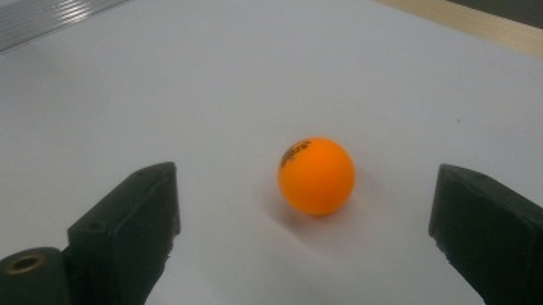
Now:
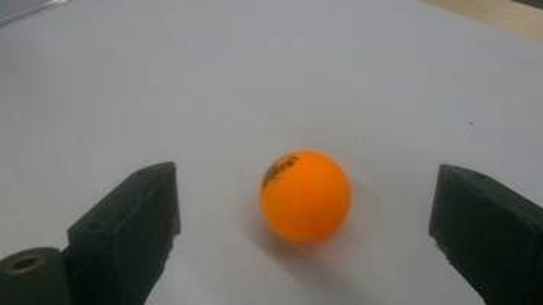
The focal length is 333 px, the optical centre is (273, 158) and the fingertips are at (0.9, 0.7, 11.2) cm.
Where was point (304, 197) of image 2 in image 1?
[316, 174]
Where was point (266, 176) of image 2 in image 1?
[284, 157]
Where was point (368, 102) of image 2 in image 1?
[369, 104]
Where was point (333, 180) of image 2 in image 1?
[340, 163]
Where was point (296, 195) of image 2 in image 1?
[310, 173]
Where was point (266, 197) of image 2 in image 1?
[283, 175]
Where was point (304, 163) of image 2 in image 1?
[317, 147]
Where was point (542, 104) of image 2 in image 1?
[531, 109]
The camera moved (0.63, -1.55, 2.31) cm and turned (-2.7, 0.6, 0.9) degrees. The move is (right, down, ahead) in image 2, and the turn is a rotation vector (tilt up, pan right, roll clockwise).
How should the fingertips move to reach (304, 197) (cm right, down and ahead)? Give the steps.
Match in image 1: (316, 174)
Lens distortion: small
Without the rotation = (316, 174) rotated by (2.7, -0.6, -0.9) degrees = (313, 158)
Disparity in y = 158 - 197 = -39 px
Pixels from centre = 158 - 158 = 0 px
Depth = (focal length * move down - pixels from centre * move ahead) / disparity = (333 * (-1.55) - 0 * 2.31) / (-39) = (-516.15 - 0) / (-39) = -516.15 / (-39) = 13.2 cm
Right of the camera = (x - centre x) * depth / focal length = (304 - 273) * 13.2 / 333 = 1.2 cm
Down from the camera = (y - centre y) * depth / focal length = (197 - 158) * 13.2 / 333 = 1.5 cm
From the fingertips = (right, down, depth) - fingertips = (1.2, 1.5, 13.2) - (0.9, 0.7, 11.2) = (0.3, 0.8, 2.0) cm
Is that point where the fingertips would close? no
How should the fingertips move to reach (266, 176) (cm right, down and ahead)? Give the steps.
Match in image 1: (284, 157)
Lens distortion: small
Without the rotation = (284, 157) rotated by (2.7, -0.6, -0.9) degrees = (280, 141)
Disparity in y = 141 - 176 = -35 px
Pixels from centre = 141 - 158 = -17 px
Depth = (focal length * move down - pixels from centre * move ahead) / disparity = (333 * (-1.55) - (-17) * 2.31) / (-35) = (-516.15 - (-39.27)) / (-35) = -476.88 / (-35) = 13.6 cm
Right of the camera = (x - centre x) * depth / focal length = (266 - 273) * 13.6 / 333 = -0.3 cm
Down from the camera = (y - centre y) * depth / focal length = (176 - 158) * 13.6 / 333 = 0.7 cm
From the fingertips = (right, down, depth) - fingertips = (-0.3, 0.7, 13.6) - (0.9, 0.7, 11.2) = (-1.2, 0.0, 2.4) cm
Is that point where the fingertips would close? no
